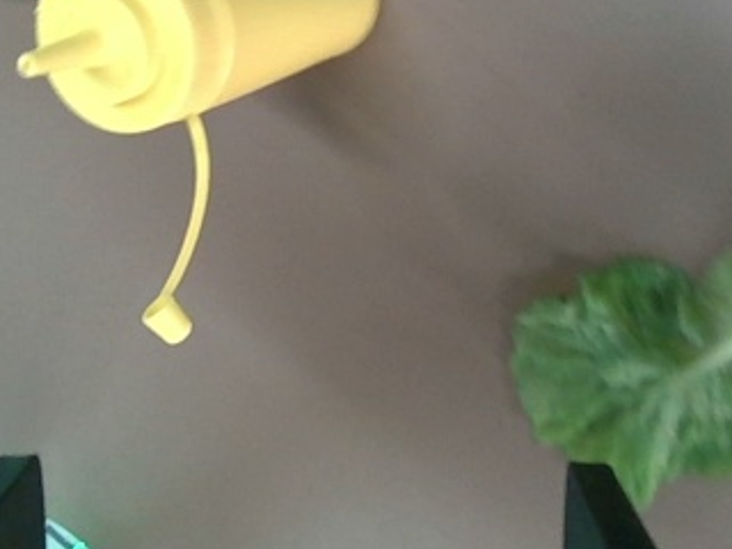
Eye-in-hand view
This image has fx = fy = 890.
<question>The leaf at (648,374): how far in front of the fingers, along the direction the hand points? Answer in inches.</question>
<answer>9</answer>
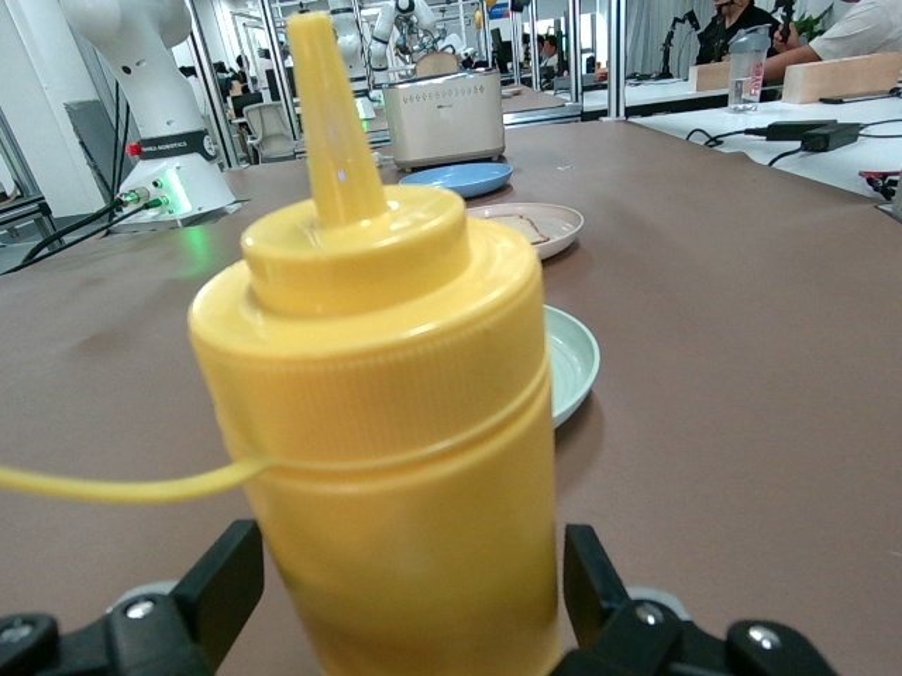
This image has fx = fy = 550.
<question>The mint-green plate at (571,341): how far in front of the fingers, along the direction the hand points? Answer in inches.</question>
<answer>8</answer>
